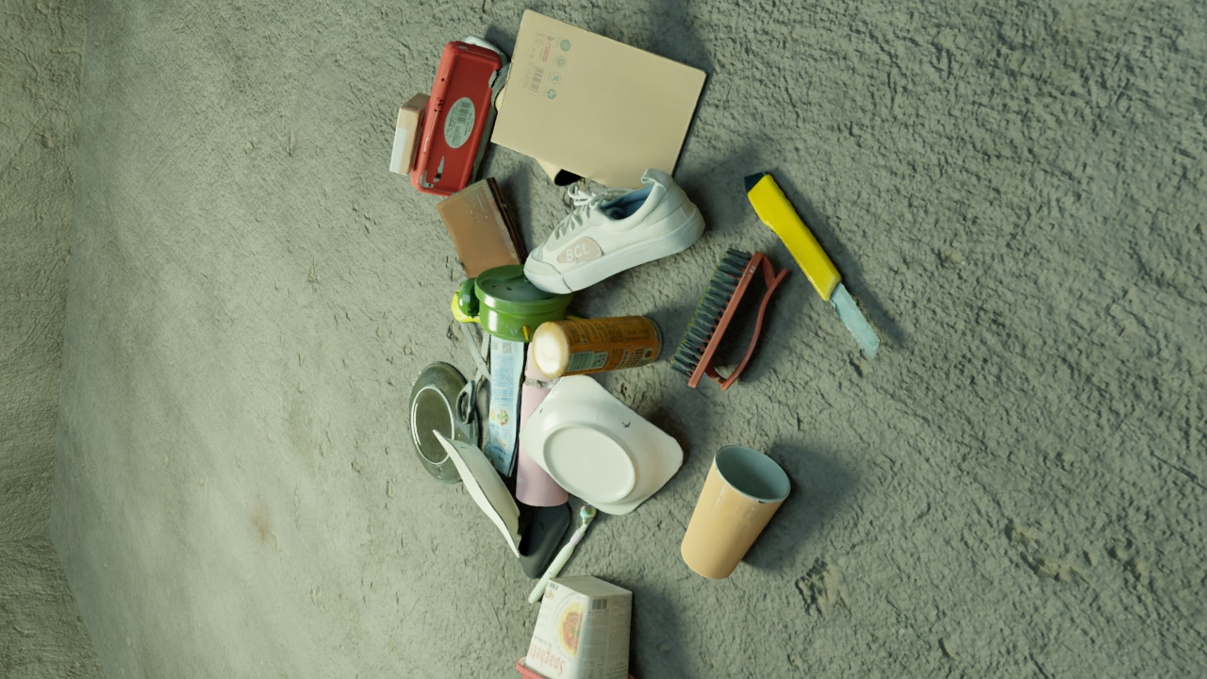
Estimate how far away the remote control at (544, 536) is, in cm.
110.7
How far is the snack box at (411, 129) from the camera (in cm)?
116.5
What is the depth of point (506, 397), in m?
1.075
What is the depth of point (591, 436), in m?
0.938
